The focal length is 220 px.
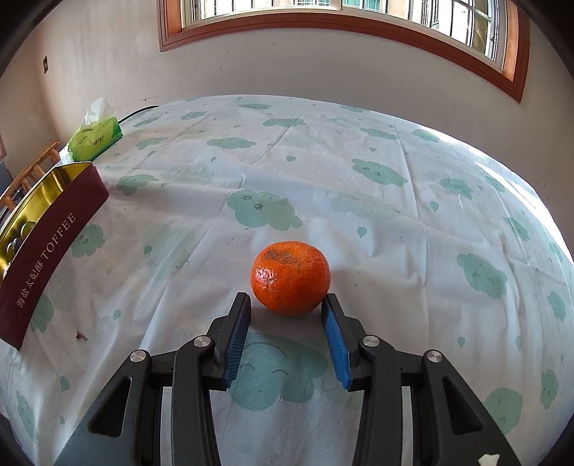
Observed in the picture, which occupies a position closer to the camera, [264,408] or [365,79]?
[264,408]

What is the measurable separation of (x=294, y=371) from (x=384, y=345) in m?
0.05

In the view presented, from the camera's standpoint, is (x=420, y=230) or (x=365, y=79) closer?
(x=420, y=230)

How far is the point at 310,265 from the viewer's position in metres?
0.11

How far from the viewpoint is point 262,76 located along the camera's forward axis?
66.4 centimetres

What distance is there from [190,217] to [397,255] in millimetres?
169

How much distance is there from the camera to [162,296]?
5.04 inches

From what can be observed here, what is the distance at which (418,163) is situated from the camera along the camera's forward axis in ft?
0.81

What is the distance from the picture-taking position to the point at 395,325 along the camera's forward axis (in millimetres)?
117

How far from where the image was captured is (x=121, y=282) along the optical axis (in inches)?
5.23

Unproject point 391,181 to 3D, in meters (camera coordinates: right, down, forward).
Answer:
(0.114, -0.067, 0.212)

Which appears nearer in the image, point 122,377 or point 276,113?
point 122,377

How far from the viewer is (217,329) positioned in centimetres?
8.9

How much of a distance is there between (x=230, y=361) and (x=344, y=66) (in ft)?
2.77

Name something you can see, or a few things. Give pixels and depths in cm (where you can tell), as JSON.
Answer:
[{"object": "bench", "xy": [394, 214], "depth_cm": 17.1}, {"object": "lone mandarin", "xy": [290, 277], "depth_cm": 10.3}, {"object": "wood-framed window", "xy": [341, 14]}]

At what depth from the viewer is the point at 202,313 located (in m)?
0.12

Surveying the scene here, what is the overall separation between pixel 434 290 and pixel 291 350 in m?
0.11

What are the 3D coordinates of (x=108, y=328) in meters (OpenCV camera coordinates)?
(-0.122, 0.059, 0.108)
